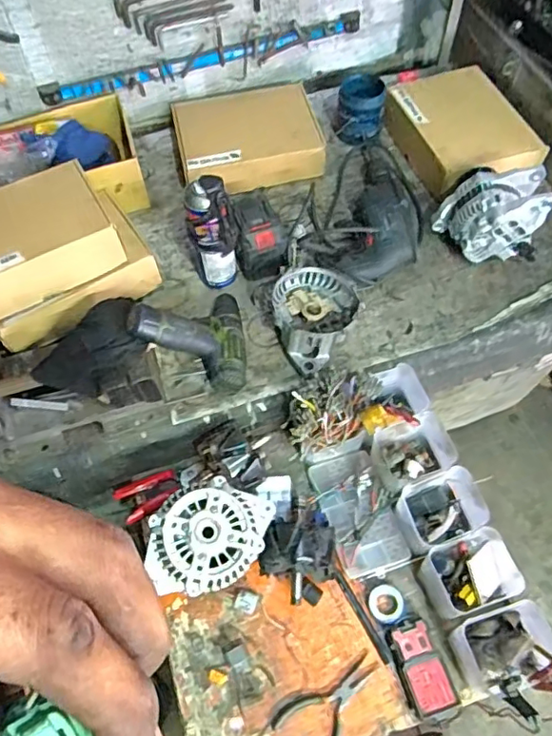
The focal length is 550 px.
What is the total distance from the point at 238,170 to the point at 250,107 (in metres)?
0.172

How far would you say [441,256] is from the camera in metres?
1.014

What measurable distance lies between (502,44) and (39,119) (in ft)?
3.094

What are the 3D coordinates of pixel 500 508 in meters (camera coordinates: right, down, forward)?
(0.562, 0.352, 1.390)

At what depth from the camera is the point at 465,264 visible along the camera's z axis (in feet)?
3.294

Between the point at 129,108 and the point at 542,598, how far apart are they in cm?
140.1

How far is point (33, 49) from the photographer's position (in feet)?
3.282

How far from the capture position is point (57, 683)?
130mm

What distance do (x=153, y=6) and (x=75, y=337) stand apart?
2.110 ft

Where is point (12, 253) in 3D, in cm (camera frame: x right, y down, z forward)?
(-38.9, -17.0, 82.0)

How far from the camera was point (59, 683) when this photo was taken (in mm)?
130

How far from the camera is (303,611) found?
78.4cm

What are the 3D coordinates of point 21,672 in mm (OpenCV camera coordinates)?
(-58, 70, 127)

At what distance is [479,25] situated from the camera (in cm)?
113.4

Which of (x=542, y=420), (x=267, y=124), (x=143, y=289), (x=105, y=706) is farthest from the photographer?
(x=542, y=420)

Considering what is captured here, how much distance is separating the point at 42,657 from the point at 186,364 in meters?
0.791

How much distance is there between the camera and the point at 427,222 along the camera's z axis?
103.7 cm

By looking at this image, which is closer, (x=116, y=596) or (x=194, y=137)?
(x=116, y=596)

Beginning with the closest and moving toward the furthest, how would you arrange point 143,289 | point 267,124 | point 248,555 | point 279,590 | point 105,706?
point 105,706, point 248,555, point 279,590, point 143,289, point 267,124

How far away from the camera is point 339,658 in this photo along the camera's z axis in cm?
75.3

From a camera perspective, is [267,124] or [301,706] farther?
[267,124]

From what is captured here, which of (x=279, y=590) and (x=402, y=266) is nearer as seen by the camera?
(x=279, y=590)

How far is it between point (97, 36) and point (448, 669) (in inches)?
46.55
